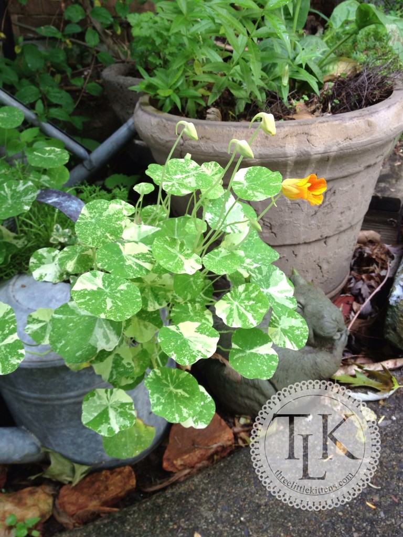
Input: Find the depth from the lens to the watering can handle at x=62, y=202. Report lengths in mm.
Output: About 872 millimetres from the camera.
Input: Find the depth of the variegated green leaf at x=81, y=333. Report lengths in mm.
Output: About 775 millimetres from the camera.
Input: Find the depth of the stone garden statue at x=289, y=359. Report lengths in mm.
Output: About 1024 millimetres from the camera.
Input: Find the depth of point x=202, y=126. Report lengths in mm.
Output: About 994 millimetres from the camera.
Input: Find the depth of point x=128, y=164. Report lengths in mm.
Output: About 1526 millimetres from the camera.
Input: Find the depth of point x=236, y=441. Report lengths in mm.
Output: About 1048 millimetres from the camera.
